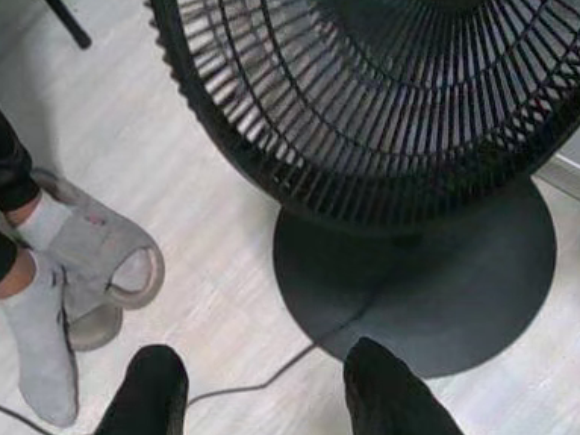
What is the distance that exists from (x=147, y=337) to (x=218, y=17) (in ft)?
1.698

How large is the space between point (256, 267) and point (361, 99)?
431 mm

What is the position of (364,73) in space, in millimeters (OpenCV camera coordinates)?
(44, -86, 391)

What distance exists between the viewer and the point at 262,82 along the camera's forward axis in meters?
0.379

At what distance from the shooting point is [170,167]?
88.2cm

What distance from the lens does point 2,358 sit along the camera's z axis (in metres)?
0.795

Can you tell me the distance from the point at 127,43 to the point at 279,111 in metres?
0.675

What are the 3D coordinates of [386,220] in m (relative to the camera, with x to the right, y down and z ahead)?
(0.061, 0.003, 0.408)

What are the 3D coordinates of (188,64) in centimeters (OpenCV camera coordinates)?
(-5.8, -8.6, 35.2)

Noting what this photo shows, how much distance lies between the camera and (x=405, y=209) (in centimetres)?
41.2

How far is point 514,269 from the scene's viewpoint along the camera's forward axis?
29.16 inches

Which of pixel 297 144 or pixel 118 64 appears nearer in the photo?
pixel 297 144

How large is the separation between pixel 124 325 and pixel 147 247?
107mm

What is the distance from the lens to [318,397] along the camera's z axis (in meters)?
0.712

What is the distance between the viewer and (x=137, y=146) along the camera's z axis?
90.6 centimetres

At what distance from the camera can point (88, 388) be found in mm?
761

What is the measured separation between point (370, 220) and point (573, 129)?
145 mm

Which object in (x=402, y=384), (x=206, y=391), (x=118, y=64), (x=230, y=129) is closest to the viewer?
(x=402, y=384)

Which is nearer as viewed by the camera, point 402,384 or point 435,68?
point 402,384

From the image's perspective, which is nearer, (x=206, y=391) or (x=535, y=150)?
(x=535, y=150)

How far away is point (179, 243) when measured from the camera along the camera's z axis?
82.8 cm

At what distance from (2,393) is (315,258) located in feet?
1.493

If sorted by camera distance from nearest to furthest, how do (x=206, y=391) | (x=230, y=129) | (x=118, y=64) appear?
(x=230, y=129)
(x=206, y=391)
(x=118, y=64)
